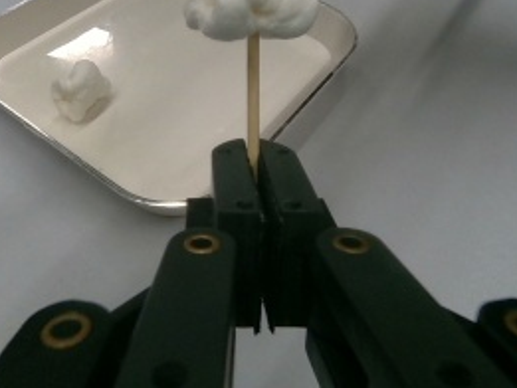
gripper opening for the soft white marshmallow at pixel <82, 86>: 0.9 inches
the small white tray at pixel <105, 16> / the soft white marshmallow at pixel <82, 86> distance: 3.1 inches
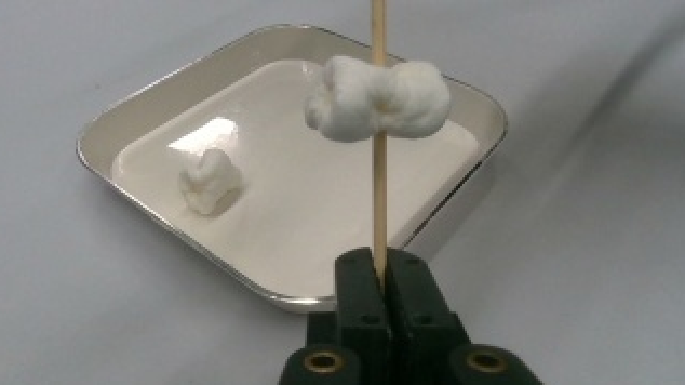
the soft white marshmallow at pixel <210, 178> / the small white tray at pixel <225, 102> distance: 3.1 inches
